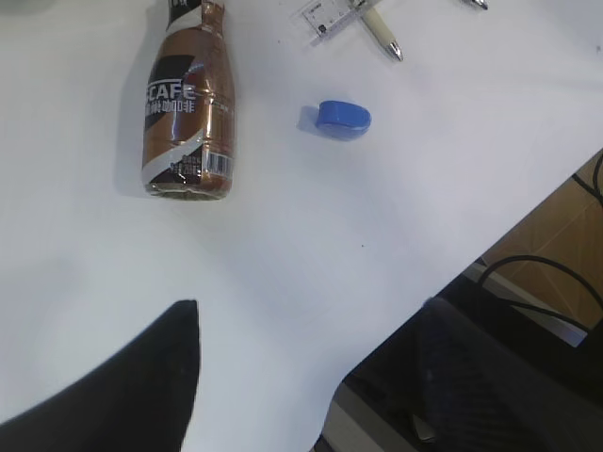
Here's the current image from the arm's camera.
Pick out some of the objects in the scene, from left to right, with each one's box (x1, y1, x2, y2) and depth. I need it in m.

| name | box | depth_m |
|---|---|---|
| brown coffee bottle | [142, 0, 235, 201] | 0.290 |
| blue bottle cap | [316, 101, 371, 140] | 0.334 |
| pen | [363, 7, 403, 61] | 0.373 |

